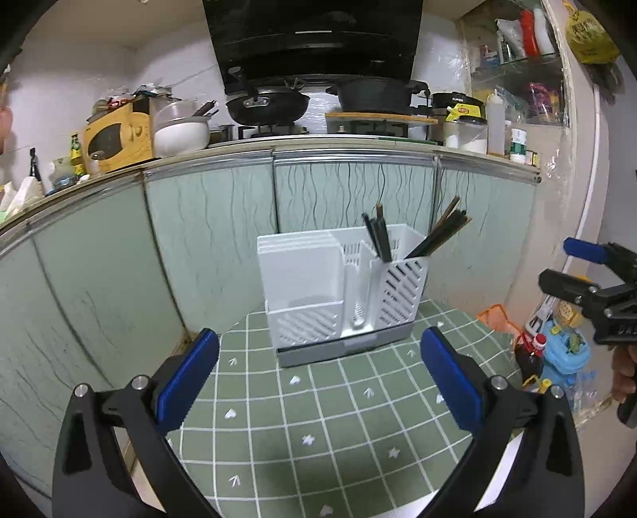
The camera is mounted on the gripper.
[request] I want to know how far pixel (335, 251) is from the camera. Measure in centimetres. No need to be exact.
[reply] ~31 cm
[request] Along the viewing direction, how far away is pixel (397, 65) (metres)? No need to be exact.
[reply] ~0.78 m
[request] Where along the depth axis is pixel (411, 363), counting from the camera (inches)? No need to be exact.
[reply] ~14 in
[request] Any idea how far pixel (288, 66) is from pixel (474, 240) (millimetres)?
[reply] ~1058 mm
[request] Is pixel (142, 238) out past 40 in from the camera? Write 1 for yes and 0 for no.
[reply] 0
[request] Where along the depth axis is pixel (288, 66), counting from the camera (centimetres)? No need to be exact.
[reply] ~84 cm
